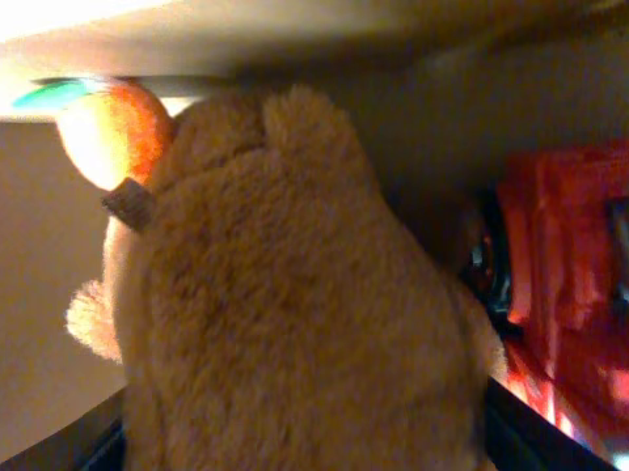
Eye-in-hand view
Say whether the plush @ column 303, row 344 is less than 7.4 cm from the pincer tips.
yes
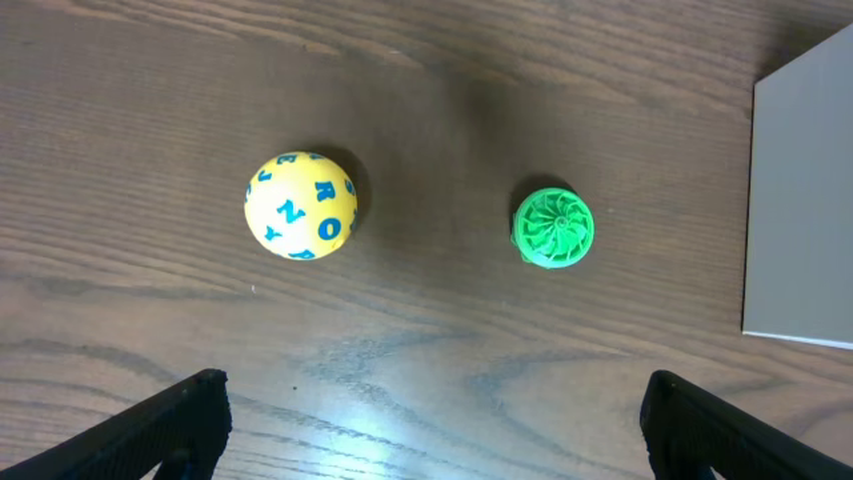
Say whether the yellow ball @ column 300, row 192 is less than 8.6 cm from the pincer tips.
no
